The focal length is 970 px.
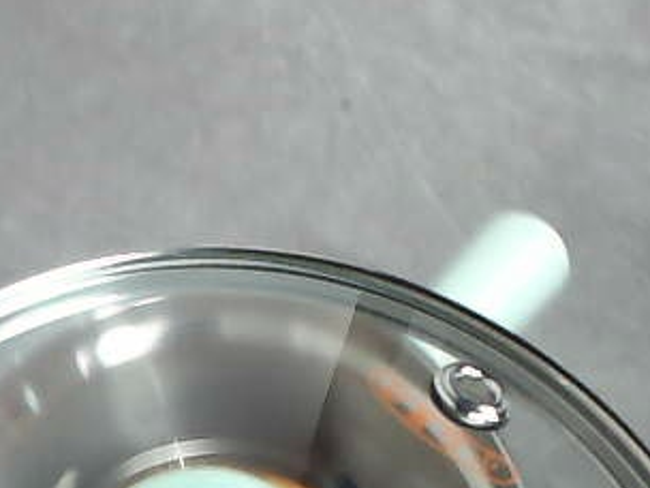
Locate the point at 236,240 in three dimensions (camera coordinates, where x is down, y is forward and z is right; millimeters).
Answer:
(-2, 473, -43)

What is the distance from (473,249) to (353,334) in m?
0.164

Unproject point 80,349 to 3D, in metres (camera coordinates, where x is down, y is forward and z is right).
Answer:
(0.019, 0.167, -0.043)

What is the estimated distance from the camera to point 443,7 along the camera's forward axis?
59.5 centimetres

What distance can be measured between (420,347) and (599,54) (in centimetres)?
44.5

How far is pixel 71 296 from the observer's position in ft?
0.557

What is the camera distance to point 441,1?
1.967 feet

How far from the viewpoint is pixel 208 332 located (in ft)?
0.566

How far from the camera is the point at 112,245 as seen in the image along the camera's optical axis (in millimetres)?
465

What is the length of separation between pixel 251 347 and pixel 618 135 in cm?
40.8

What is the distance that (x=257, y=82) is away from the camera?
1.785 feet

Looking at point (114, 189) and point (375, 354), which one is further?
point (114, 189)

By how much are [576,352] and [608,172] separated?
0.378 feet

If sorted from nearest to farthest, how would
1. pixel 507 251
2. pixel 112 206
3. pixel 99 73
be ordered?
1. pixel 507 251
2. pixel 112 206
3. pixel 99 73

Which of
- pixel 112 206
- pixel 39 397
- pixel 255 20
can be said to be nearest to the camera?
pixel 39 397

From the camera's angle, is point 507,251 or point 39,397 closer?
point 39,397

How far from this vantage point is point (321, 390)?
0.567 feet

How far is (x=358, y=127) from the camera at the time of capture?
52.8 centimetres

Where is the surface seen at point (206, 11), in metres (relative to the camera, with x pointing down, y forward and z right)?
(-0.138, 0.579, -0.071)

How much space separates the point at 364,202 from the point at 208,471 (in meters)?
0.390

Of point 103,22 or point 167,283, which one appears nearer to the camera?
point 167,283

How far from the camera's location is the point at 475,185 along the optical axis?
0.509 meters

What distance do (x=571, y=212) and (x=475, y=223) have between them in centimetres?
4.8
